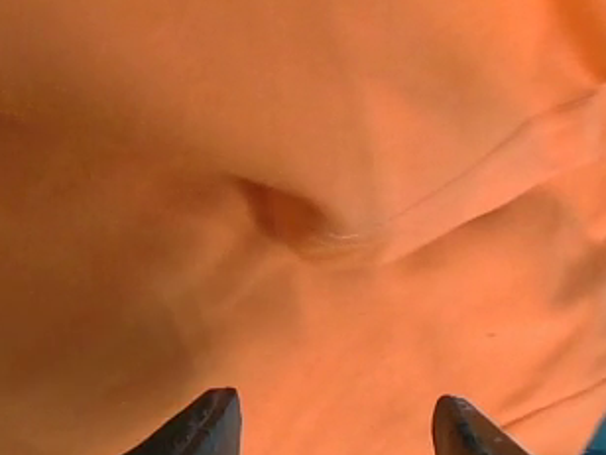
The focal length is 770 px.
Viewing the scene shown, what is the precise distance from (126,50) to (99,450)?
0.076 metres

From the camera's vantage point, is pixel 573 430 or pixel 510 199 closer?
pixel 510 199

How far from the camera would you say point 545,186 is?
21.6cm

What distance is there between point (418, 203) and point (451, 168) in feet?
0.045

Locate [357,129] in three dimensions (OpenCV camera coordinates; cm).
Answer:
(1.0, -1.7, 14.1)

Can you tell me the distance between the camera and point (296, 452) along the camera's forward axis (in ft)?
0.595

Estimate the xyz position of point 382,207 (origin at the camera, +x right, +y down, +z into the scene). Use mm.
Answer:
(15, -4, 148)

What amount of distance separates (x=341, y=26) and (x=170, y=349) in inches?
2.68

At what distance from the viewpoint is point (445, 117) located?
0.163 metres

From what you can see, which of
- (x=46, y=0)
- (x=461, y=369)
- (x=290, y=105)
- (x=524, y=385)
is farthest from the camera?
(x=524, y=385)

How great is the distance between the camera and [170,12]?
0.377ft

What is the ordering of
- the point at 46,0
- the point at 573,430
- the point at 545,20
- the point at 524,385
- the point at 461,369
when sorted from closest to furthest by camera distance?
the point at 46,0
the point at 545,20
the point at 461,369
the point at 524,385
the point at 573,430

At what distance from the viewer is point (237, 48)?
12.3 cm

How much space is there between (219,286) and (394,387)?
0.216ft

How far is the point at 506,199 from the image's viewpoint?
19.7 cm

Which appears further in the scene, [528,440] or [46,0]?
[528,440]

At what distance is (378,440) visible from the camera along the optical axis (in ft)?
0.651

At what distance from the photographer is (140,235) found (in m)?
0.139

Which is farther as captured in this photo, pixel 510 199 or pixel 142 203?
pixel 510 199

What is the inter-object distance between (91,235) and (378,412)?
96 mm

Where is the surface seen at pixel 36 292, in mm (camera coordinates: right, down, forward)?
(-44, 11, 129)

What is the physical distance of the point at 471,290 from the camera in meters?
0.200

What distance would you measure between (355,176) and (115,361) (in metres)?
0.056
